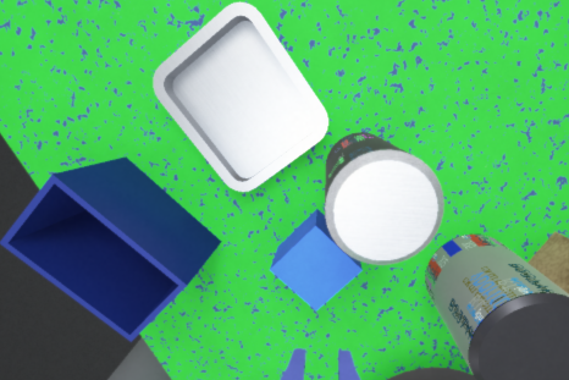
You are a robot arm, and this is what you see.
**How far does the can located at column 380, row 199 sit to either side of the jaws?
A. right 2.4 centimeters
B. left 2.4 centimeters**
A

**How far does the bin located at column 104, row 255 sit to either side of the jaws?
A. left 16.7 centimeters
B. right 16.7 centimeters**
A

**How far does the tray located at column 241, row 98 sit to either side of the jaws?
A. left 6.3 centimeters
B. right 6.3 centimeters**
A

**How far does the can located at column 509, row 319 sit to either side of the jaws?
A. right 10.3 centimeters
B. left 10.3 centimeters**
A

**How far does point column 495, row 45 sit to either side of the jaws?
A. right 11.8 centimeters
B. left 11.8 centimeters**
A

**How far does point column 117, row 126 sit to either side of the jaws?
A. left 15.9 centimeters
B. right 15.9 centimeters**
A

